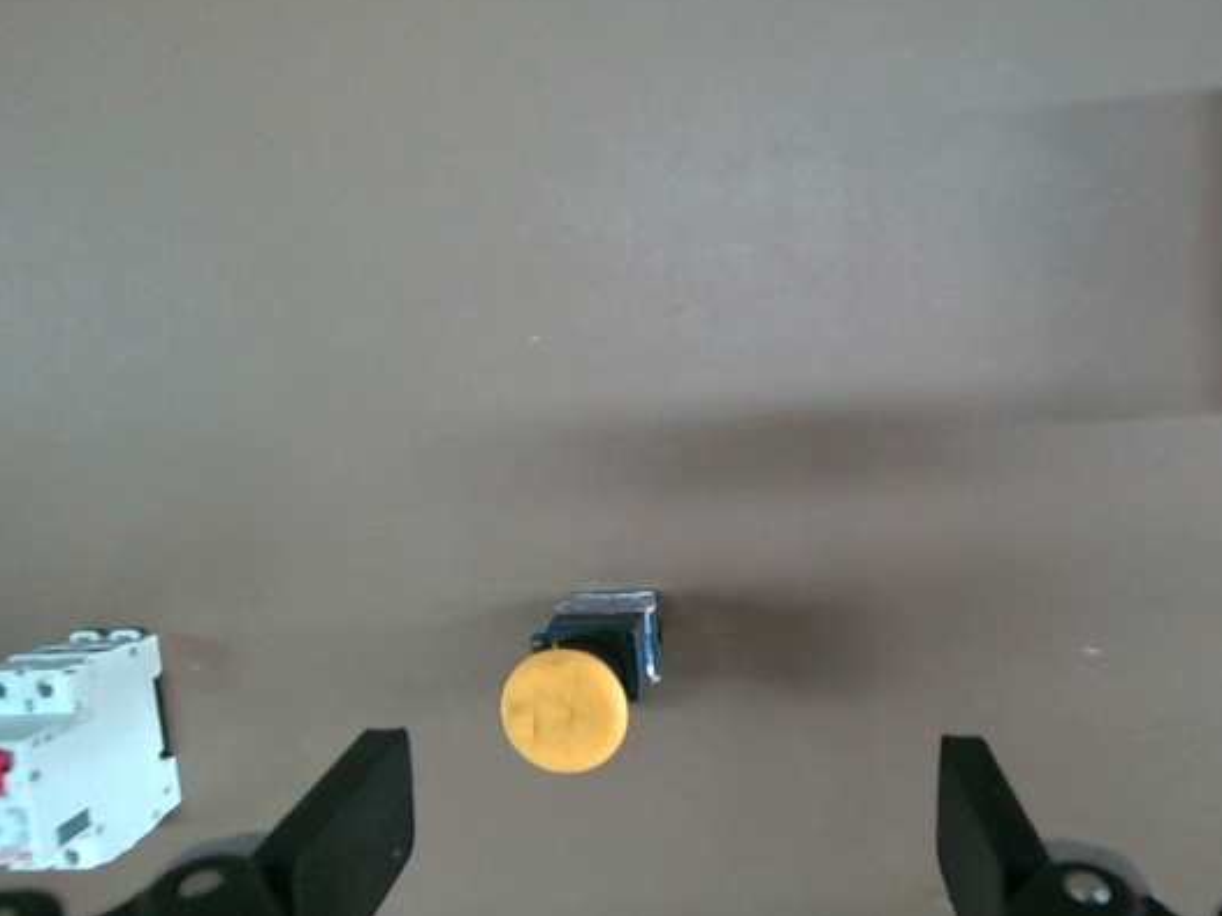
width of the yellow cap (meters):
0.038
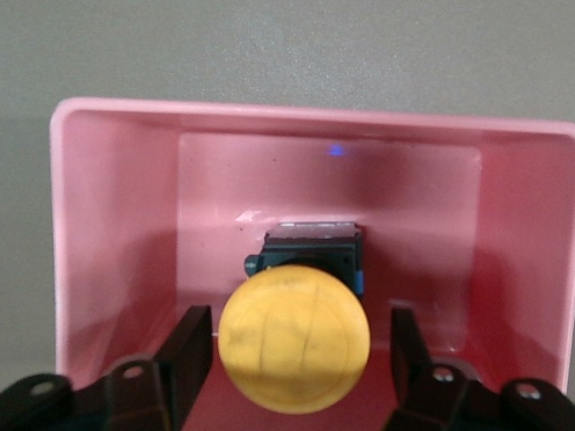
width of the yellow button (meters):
0.037
